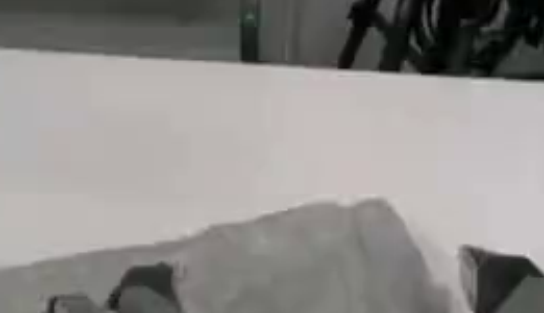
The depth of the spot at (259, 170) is 28.7 cm.
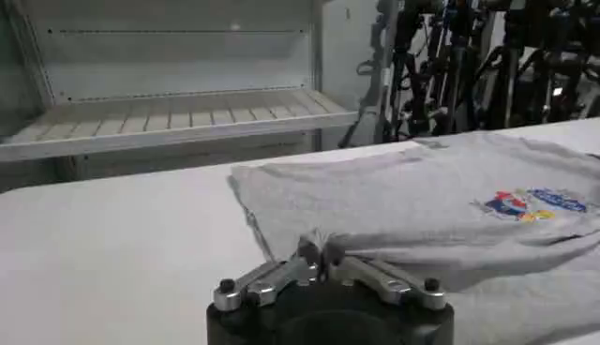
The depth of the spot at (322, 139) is 139.0 cm.
